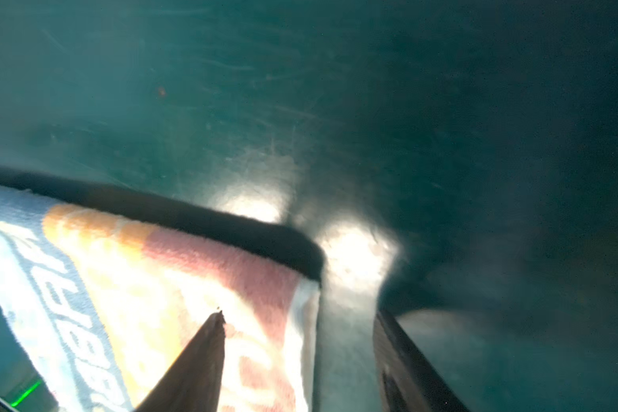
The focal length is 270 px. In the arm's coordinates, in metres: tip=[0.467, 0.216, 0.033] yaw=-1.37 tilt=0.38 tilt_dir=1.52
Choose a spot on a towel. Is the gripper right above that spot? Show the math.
Towel: at (107, 287)
Going straight down, the gripper lands at: (290, 330)
Offset right in the picture: about -0.092 m
Offset up in the picture: about -0.010 m, after correcting for the viewing angle (in raw pixels, the point is above the landing spot)
Picture right, in the arm's axes = (cos(yaw), sin(yaw)) = (cos(-1.37), sin(-1.37)) = (0.199, -0.980)
Picture up, in the arm's axes = (-sin(yaw), cos(yaw)) = (0.980, 0.199)
Move = offset right * picture right + offset up * picture up = -0.092 * (0.199, -0.980) + (-0.010) * (0.980, 0.199) = (-0.028, 0.088) m
Goal = tip + move = (0.467, 0.216) + (-0.028, 0.088) = (0.439, 0.304) m
Length of the move = sqrt((-0.028)^2 + 0.088^2) = 0.092 m
Lined up (within 0.02 m)? 0.092 >= 0.02, so no
